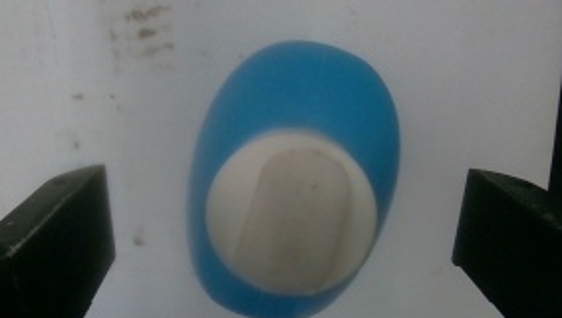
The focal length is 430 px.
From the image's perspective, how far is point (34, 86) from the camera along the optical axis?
0.265 m

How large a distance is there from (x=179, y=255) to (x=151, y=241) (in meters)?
0.021

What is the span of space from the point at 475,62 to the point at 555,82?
0.151 ft

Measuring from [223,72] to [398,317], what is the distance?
0.196 metres

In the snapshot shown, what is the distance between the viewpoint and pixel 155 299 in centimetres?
29.3

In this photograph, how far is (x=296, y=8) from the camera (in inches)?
10.01

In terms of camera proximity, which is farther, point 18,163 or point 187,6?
point 18,163

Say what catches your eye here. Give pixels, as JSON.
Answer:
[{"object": "cap", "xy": [290, 225]}]

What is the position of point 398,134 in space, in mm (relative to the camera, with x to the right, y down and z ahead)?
(69, -15, 267)

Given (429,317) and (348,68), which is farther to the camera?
(429,317)

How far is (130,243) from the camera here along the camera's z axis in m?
0.285

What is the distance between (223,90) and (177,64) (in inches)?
1.27

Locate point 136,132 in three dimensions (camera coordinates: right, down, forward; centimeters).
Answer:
(-9.3, -1.7, 27.0)

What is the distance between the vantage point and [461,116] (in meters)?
0.265

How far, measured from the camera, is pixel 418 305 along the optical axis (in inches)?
11.40

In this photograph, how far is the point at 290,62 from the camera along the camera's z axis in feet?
0.837

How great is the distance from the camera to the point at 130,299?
294mm
